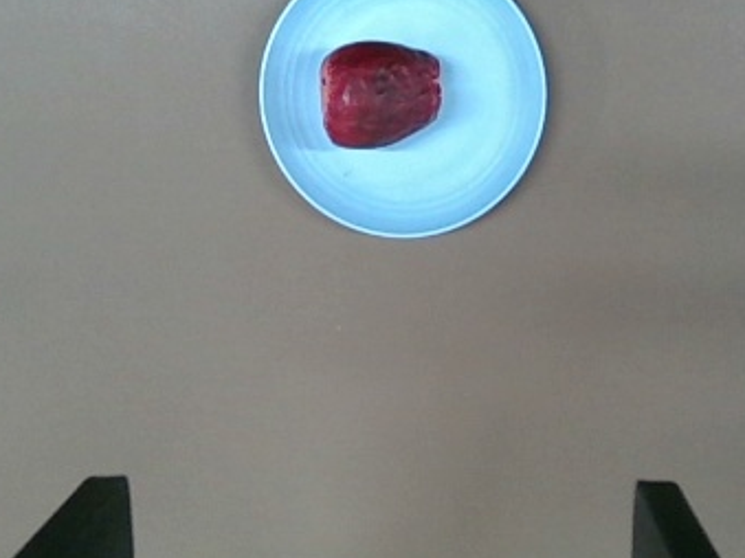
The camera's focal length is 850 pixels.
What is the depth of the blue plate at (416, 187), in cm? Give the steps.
Physical size ≈ 20.2 cm
Edges: (260, 93), (546, 93)
Size in the image = 546 − 260 = 286 px
Depth = focal length × physical size / size in the image = 850 × 20.2 / 286 = 60.0 cm
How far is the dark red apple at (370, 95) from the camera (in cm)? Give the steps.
Physical size ≈ 7.8 cm
Edges: (321, 95), (440, 95)
Size in the image = 440 − 321 = 119 px
Depth = focal length × physical size / size in the image = 850 × 7.8 / 119 = 55.7 cm
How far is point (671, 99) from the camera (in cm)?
61.1
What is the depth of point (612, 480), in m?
0.67
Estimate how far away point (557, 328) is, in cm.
64.6
